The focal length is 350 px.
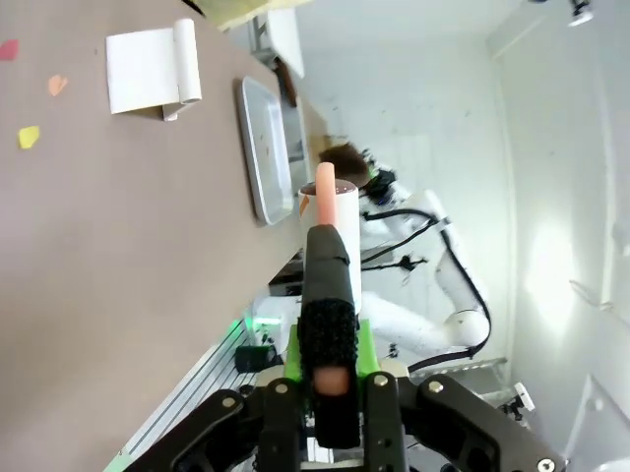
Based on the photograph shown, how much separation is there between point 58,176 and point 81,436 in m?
0.243

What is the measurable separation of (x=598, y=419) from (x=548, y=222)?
177.1cm

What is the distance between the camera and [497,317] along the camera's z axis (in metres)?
4.006

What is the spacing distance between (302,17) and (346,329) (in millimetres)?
3915

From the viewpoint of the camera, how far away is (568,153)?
2.222 metres

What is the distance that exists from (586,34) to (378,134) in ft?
8.703

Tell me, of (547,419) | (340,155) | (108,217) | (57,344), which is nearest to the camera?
(57,344)

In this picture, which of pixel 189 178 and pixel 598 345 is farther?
pixel 598 345

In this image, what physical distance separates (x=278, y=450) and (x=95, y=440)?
30.5cm

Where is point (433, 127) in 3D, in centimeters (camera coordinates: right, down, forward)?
(127.6, -145.2, 374.7)

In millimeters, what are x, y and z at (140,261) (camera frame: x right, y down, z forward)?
(-216, 8, 386)

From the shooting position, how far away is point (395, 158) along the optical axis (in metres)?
3.976

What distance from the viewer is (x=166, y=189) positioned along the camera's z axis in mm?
455

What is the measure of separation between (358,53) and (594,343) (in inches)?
151.74

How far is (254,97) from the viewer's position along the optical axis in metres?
0.853

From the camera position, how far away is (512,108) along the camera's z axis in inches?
121.90

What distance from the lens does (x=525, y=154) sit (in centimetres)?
305.3

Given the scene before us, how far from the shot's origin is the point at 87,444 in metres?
0.250

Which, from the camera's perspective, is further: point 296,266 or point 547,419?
point 547,419

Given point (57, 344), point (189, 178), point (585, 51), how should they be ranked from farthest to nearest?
1. point (585, 51)
2. point (189, 178)
3. point (57, 344)

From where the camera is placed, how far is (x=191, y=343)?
18.83 inches

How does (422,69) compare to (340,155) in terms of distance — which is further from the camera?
(422,69)

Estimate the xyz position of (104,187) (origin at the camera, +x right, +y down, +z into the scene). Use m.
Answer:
(-0.234, -0.073, 0.330)
